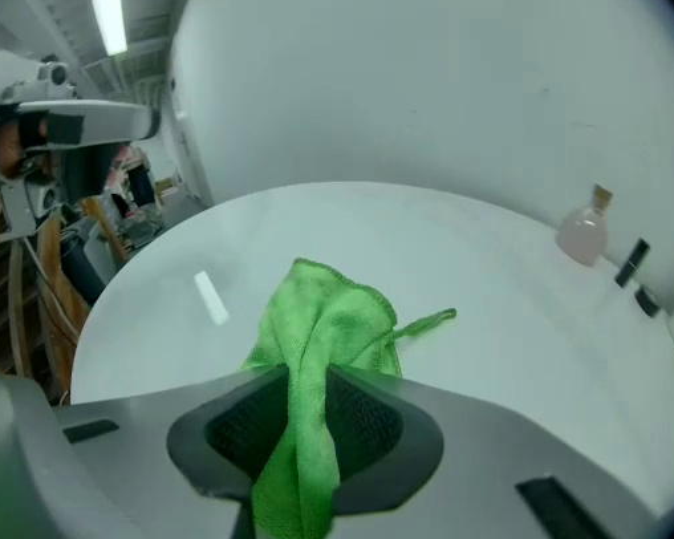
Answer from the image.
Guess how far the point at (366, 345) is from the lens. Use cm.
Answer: Somewhere near 12.0 centimetres.
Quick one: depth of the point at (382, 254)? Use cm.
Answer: Approximately 21.1 centimetres.
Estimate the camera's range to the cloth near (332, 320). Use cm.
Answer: I'd estimate 12.1 centimetres.
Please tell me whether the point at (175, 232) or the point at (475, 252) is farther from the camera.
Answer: The point at (175, 232) is farther.
